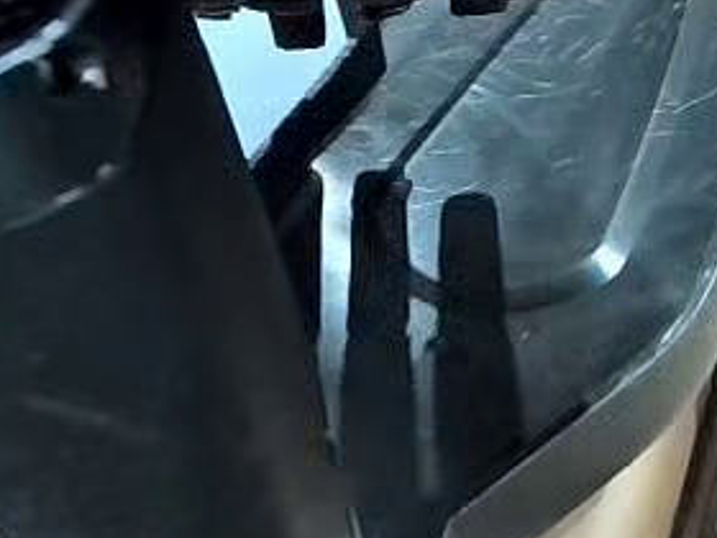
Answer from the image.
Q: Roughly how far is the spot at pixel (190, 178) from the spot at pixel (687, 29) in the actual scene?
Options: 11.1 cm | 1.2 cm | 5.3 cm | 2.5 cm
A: 11.1 cm
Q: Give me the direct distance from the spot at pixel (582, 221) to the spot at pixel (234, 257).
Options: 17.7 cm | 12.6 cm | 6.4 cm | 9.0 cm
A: 6.4 cm
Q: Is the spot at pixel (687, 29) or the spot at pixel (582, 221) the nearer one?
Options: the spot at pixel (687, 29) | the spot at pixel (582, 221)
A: the spot at pixel (582, 221)
